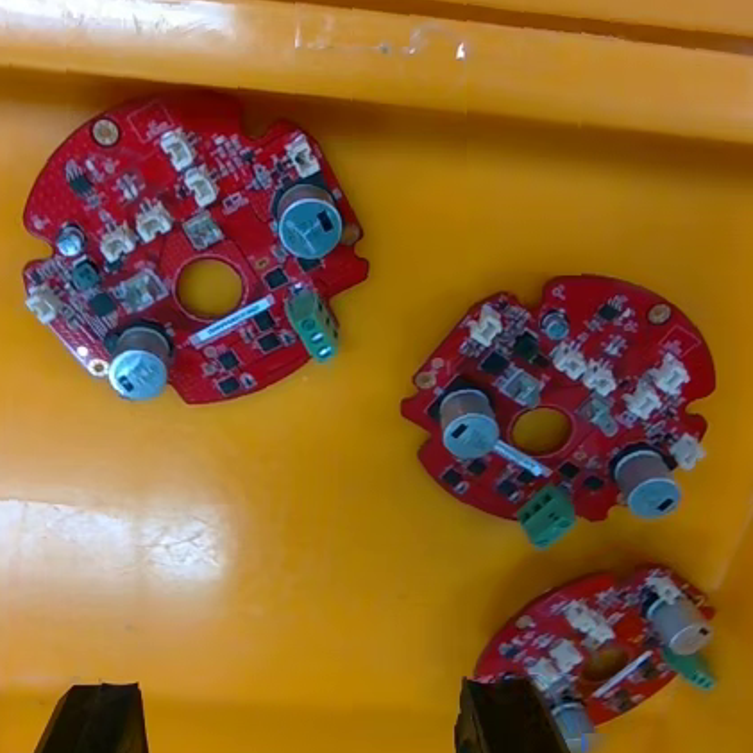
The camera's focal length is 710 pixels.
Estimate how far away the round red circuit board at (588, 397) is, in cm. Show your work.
Actual size ≈ 8.4 cm
Edge pixels: (414, 394), (693, 400)
Size in pixels = √((693 - 414)² + (400 - 394)²) = 279 px
Distance = focal length · actual size / size in pixels = 710 · 8.4 / 279 = 21.4 cm
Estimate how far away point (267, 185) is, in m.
0.189
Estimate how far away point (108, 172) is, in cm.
18.4
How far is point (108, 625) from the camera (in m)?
0.261
